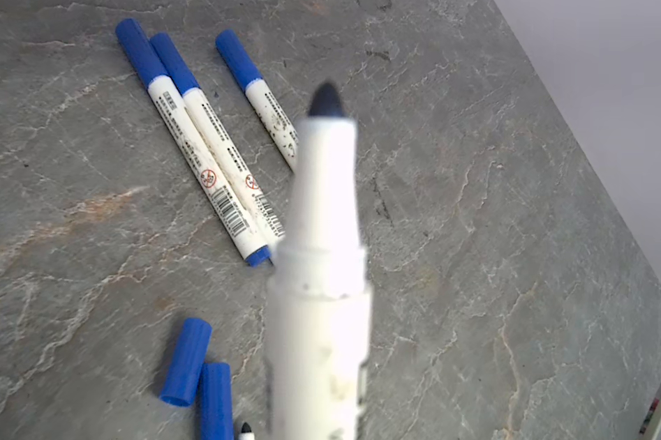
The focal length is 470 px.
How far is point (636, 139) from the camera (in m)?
0.531
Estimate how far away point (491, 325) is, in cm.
33.1
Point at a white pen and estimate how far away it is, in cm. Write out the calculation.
Location: (316, 339)
Edge pixels: (270, 389), (364, 393)
Size in the image = sqrt((364 - 270)^2 + (393 - 389)^2) = 94 px
Real size ≈ 1.2 cm
Depth = focal length * real size / size in the image = 470 * 1.2 / 94 = 6.0 cm
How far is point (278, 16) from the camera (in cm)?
32.9
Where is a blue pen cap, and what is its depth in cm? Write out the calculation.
Location: (195, 336)
Edge pixels: (174, 405), (200, 318)
Size in the image = sqrt((200 - 174)^2 + (405 - 318)^2) = 91 px
Real size ≈ 3.6 cm
Depth = focal length * real size / size in the image = 470 * 3.6 / 91 = 18.6 cm
